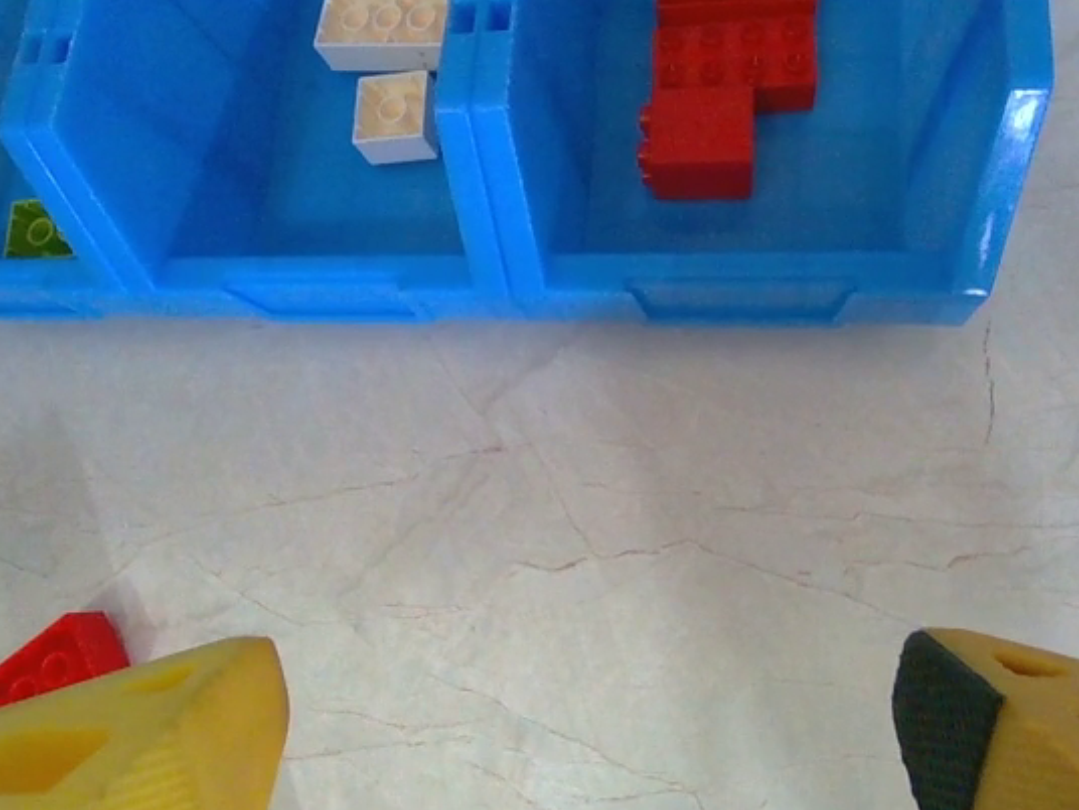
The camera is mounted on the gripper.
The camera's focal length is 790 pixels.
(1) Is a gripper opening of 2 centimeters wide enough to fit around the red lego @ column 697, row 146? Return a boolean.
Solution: false
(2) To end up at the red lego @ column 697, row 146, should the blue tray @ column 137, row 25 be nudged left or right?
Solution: right
